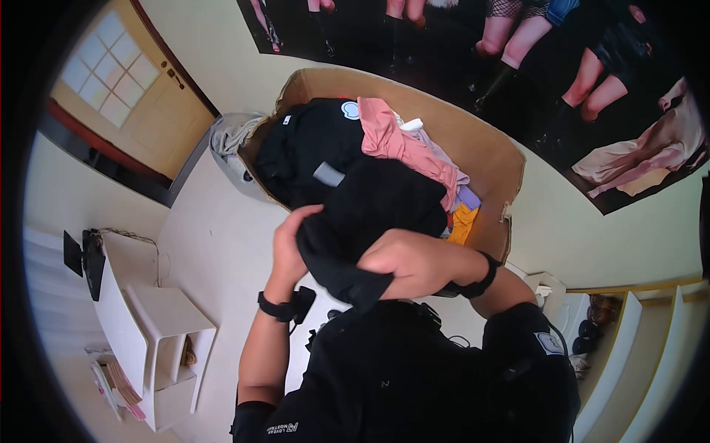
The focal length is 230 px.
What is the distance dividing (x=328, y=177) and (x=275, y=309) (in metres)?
0.365

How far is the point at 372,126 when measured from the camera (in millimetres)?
605

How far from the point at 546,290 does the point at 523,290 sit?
1395mm

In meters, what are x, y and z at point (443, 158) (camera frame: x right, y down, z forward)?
(0.254, -0.245, 0.742)

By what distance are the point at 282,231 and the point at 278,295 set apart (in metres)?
0.100

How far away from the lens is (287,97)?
0.658 m

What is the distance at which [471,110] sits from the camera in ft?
1.739

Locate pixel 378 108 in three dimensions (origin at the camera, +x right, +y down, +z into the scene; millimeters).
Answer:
(26, -381, 650)

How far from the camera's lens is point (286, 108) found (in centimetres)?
69.2

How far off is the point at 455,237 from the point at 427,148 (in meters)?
0.367

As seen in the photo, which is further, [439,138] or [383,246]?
[439,138]

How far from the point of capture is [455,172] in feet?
2.319

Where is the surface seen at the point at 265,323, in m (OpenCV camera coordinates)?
(-0.167, 0.150, 0.311)

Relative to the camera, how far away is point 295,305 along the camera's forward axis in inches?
14.55

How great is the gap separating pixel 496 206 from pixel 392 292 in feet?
2.513

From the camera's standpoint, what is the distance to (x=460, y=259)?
0.772ft

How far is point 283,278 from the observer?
1.060 ft

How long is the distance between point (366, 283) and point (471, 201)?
29.88 inches

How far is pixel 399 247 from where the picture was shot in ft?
0.697
